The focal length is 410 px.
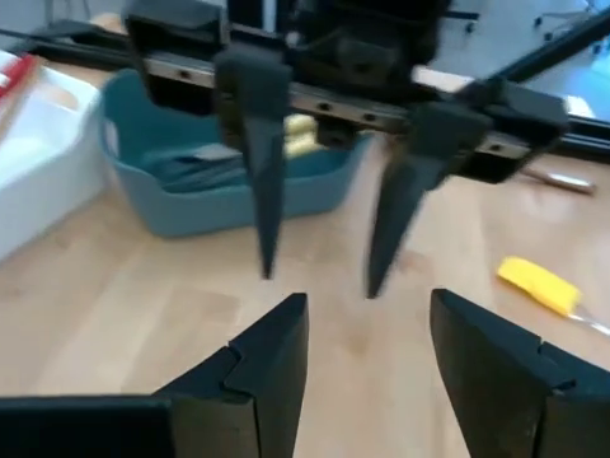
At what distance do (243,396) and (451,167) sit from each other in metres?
0.146

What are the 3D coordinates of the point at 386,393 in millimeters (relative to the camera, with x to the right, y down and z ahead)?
(51, 102, 252)

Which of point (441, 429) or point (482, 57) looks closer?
point (441, 429)

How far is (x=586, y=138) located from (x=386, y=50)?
0.430 meters

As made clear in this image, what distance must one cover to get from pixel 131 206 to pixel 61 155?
0.065 m

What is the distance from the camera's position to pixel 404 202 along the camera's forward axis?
156 mm

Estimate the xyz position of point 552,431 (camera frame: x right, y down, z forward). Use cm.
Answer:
(3.5, 2.8, 5.5)

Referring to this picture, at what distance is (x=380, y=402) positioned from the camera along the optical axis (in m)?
0.247

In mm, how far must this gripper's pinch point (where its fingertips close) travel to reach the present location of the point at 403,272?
224

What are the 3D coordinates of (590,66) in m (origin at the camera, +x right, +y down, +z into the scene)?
(2.147, -1.221, 2.963)

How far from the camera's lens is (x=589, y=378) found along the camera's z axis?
5.8 centimetres

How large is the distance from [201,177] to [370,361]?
211 millimetres

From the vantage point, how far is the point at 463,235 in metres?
0.358

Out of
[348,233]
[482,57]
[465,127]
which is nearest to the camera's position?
[465,127]

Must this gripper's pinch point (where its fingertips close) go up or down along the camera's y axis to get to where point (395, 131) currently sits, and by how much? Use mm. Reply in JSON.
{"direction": "up", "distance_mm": 65}

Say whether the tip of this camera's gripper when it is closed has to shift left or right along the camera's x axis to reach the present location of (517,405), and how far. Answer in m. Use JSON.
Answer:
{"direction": "right", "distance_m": 0.018}

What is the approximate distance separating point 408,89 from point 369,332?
0.170 m

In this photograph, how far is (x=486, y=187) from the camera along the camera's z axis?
1.344ft

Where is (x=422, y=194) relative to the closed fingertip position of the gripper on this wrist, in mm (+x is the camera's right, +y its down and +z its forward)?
(30, -34, 49)

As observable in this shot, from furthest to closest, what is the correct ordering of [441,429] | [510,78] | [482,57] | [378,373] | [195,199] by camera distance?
[482,57] > [510,78] > [195,199] > [378,373] > [441,429]

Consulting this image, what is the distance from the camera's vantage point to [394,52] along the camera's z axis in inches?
6.39

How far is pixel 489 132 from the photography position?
181mm

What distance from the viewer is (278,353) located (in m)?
0.072

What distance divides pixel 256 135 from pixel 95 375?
187 mm

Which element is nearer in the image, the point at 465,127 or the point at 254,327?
the point at 254,327

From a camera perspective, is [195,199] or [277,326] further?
[195,199]

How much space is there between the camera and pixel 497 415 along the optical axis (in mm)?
70
